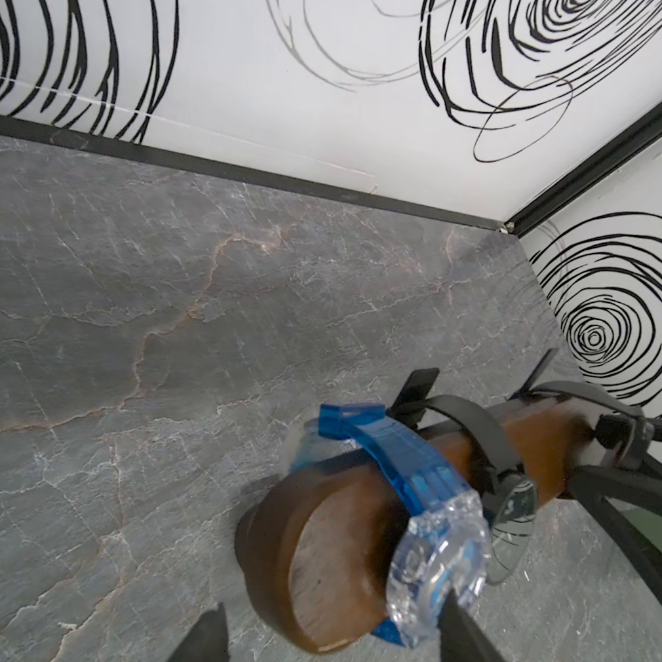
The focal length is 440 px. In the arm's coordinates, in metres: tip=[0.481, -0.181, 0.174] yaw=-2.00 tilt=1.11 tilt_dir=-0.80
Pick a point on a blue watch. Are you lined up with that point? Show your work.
Blue watch: at (438, 573)
Where the gripper would land if lowered straight down: (284, 630)
Offset right in the picture ≈ 0.036 m
Offset up in the picture ≈ 0.013 m
Picture right, in the arm's axes = (cos(yaw), sin(yaw)) = (cos(-2.00), sin(-2.00)) = (-0.416, -0.909)
Picture up, in the arm's axes = (-sin(yaw), cos(yaw)) = (0.909, -0.416)
Move = offset right × picture right + offset up × picture up = 0.036 × (-0.416, -0.909) + 0.013 × (0.909, -0.416) = (-0.003, -0.038) m
Goal = tip + move = (0.481, -0.181) + (-0.003, -0.038) = (0.478, -0.219) m
Distance to move = √((-0.003)² + (-0.038)²) = 0.038 m
Lined up (within 0.02 m)? 0.038 ≥ 0.02, so no
